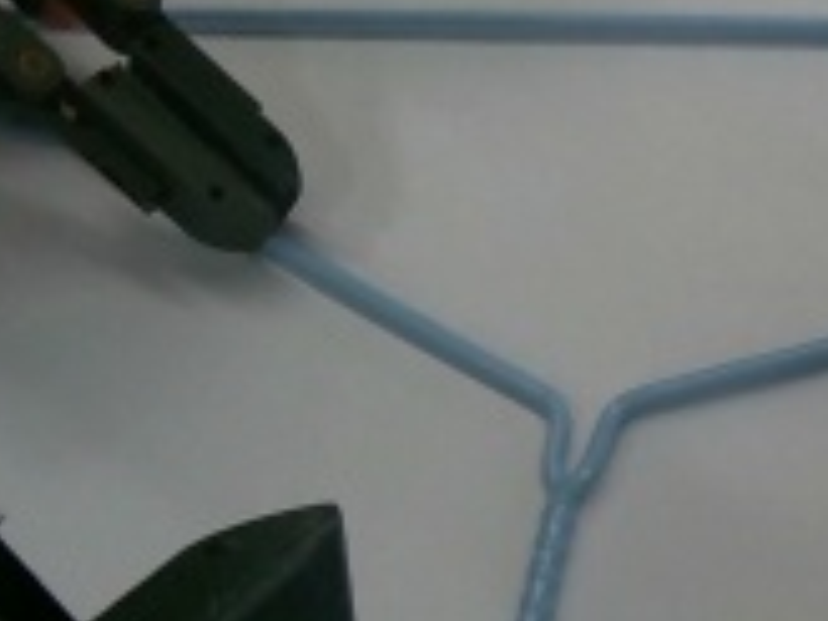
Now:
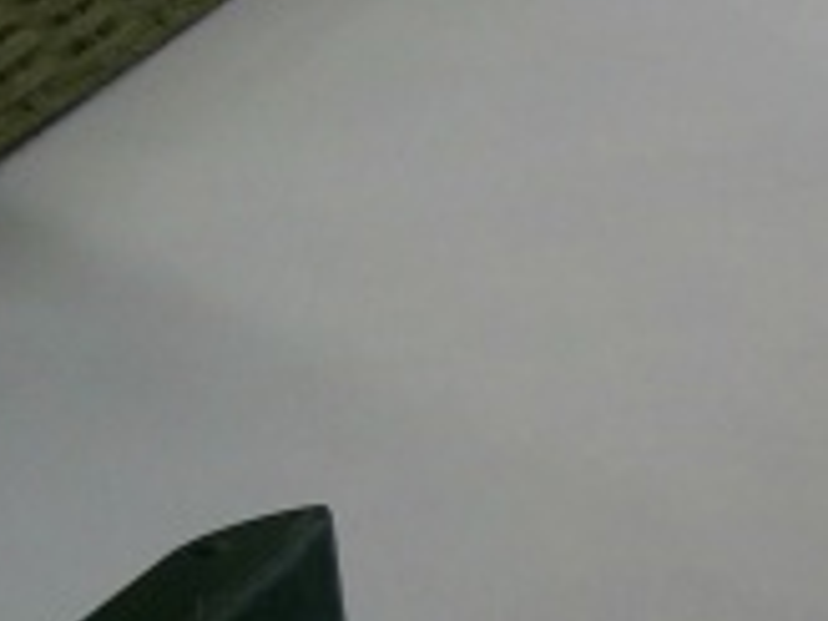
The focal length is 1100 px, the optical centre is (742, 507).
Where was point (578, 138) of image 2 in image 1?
out of view
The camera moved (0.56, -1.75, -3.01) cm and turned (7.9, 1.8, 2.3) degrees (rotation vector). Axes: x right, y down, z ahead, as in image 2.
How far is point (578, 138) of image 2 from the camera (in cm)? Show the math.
Match in image 1: out of view, so can't triangulate
Depth by eye ≈ 33.0 cm
